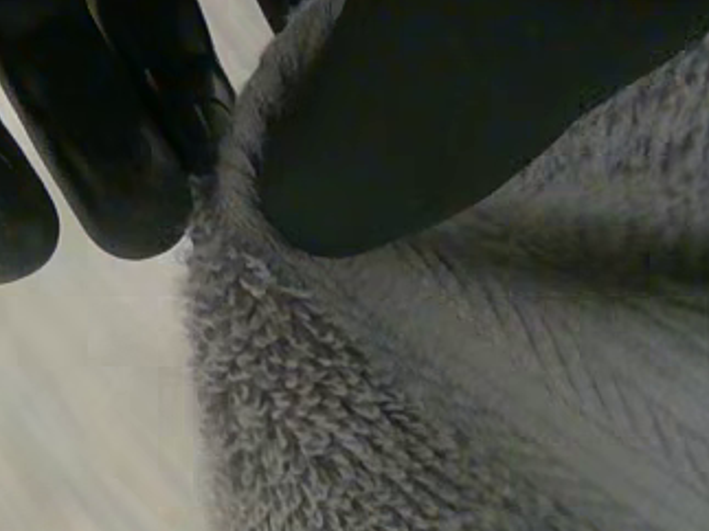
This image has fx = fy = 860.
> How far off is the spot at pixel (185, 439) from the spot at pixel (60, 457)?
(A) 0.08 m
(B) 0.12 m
A
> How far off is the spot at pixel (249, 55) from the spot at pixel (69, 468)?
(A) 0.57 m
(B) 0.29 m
B
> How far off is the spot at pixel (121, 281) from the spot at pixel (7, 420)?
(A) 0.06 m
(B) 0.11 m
B
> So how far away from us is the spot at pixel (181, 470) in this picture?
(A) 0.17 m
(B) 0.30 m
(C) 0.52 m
C
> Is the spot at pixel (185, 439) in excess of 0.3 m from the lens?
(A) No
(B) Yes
B
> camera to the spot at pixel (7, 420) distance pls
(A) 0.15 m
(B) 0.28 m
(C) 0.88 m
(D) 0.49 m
D
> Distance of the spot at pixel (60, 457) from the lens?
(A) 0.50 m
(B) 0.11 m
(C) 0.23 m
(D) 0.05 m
A
